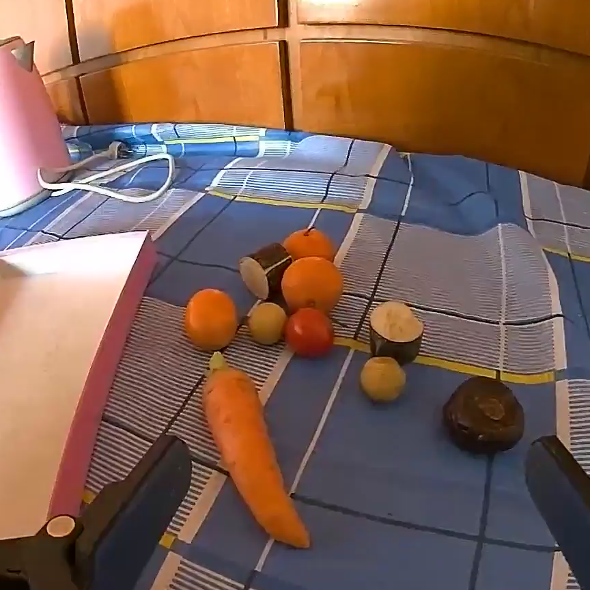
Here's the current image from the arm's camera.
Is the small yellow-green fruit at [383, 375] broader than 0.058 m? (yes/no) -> no
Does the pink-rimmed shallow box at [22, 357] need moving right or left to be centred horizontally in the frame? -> right
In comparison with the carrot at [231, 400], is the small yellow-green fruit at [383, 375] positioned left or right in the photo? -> right
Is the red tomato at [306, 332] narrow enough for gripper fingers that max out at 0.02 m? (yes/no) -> no
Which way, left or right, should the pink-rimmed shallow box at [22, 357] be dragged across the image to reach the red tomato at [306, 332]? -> right
